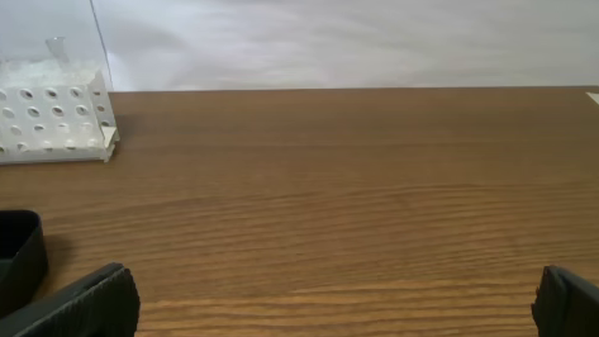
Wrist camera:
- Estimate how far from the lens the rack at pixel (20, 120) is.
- around 40.2 centimeters
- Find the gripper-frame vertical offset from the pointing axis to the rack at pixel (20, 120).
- down by 8.0 centimeters
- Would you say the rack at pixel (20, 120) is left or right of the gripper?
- left
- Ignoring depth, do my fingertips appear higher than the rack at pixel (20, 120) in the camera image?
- no
